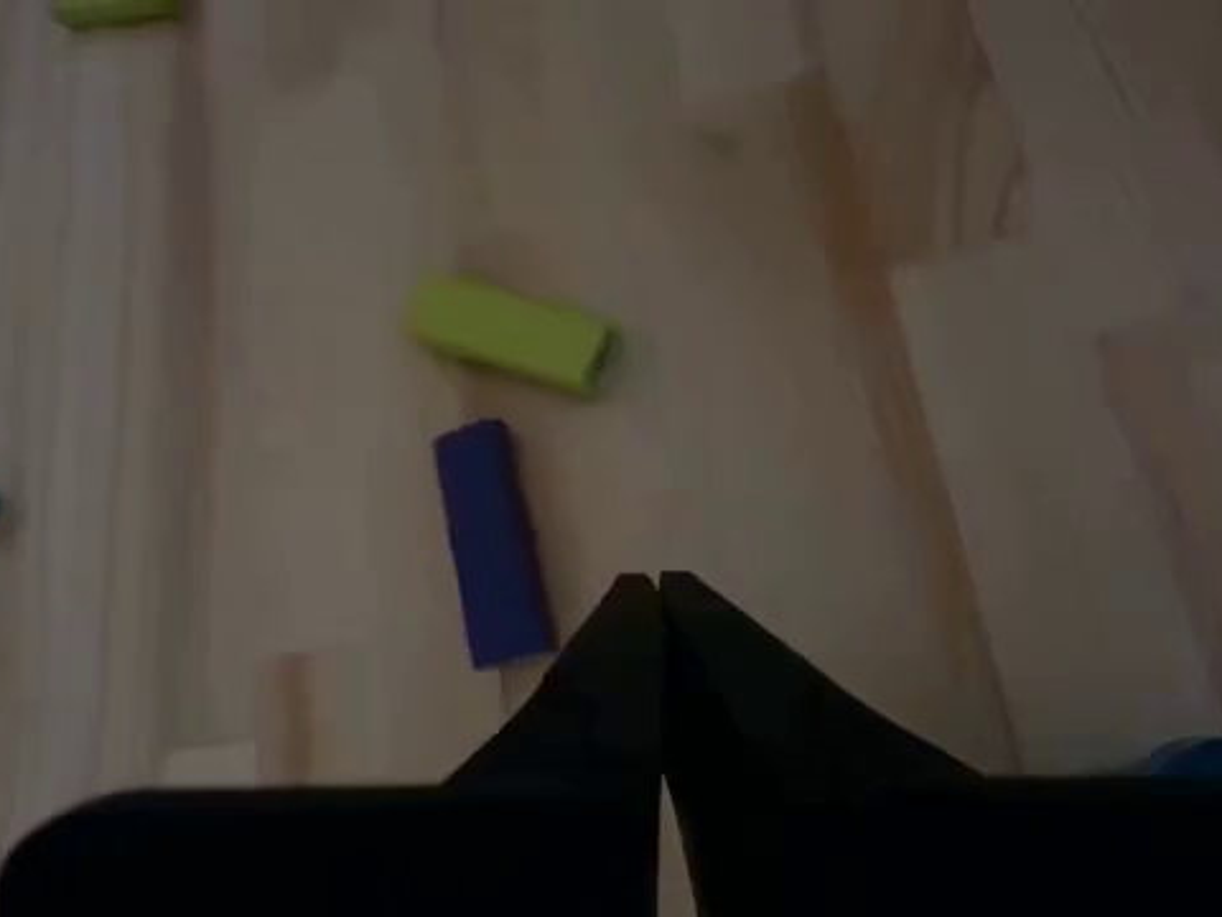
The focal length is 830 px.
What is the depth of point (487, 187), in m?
0.304
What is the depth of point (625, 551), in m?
0.251
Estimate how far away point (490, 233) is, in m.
0.298
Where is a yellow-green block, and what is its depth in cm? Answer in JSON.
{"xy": [510, 332], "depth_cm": 26.8}
